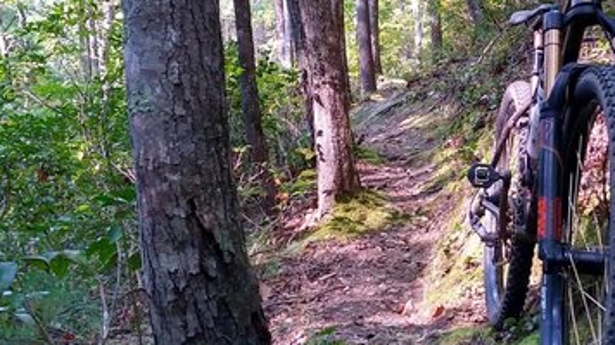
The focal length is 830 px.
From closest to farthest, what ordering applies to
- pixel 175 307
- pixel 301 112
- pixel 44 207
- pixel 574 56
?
1. pixel 175 307
2. pixel 574 56
3. pixel 44 207
4. pixel 301 112

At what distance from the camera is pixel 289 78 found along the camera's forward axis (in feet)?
34.1

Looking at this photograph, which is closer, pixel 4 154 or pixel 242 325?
pixel 242 325

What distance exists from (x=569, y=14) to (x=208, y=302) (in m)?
1.71

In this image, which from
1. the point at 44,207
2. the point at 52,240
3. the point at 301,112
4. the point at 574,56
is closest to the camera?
the point at 574,56

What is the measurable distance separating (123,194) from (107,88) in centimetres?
536

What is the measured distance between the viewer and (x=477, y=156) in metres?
6.92

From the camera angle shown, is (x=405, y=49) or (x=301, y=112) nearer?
(x=301, y=112)

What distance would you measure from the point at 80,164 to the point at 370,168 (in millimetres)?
3860

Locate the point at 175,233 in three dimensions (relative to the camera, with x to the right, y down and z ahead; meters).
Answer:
(-0.40, 0.19, 2.61)

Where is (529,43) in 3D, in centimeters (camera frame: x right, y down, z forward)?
(218, -127, 798)

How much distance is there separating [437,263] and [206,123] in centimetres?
358

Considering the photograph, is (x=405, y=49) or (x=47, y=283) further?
(x=405, y=49)

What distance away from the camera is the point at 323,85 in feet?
26.5

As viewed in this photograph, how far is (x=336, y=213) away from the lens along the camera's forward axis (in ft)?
26.0

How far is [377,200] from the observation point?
824 centimetres

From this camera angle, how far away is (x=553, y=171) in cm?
306

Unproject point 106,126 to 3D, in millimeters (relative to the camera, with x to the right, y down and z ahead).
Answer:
(-1743, -408, 7542)

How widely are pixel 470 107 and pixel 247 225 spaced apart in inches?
108

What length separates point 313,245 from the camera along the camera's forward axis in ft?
24.6

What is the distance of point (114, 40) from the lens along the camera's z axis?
7.99m

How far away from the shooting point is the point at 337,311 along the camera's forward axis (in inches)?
223

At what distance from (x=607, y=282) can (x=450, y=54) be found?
1229cm
